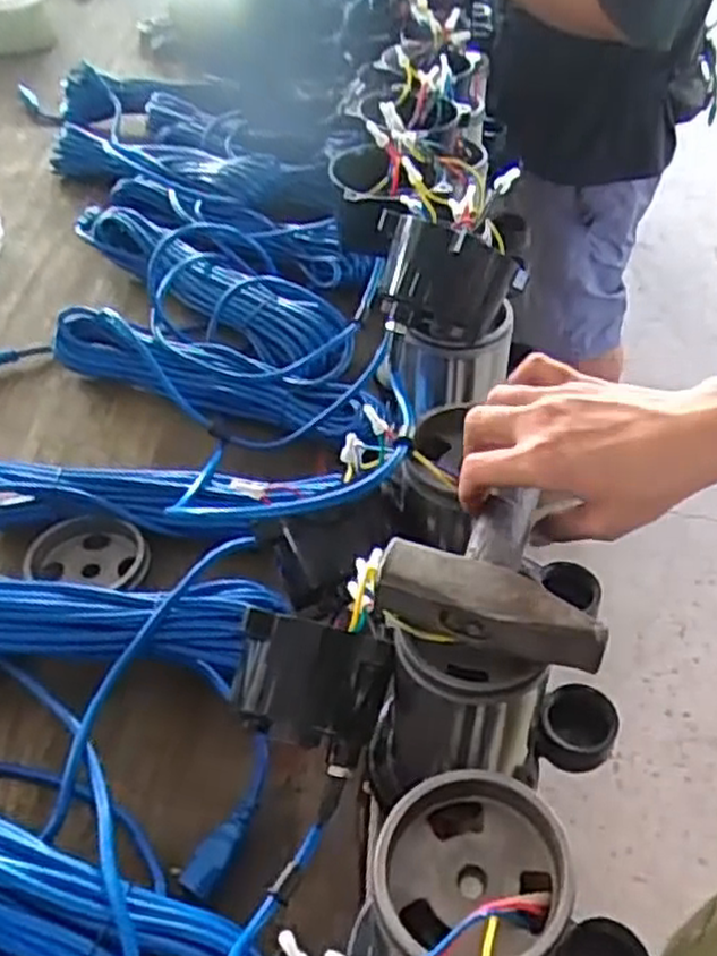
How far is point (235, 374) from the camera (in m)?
0.790
